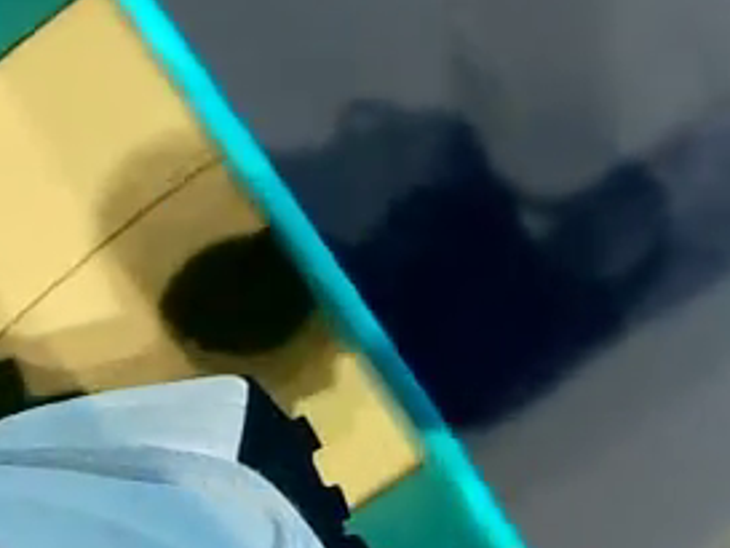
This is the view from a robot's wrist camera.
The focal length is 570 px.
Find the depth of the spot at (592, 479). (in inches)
Its depth is about 14 inches.
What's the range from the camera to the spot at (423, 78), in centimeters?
32 centimeters.
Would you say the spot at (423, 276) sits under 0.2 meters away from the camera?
No
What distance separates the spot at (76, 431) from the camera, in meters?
Close to 0.10 meters.
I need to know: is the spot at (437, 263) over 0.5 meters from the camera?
No
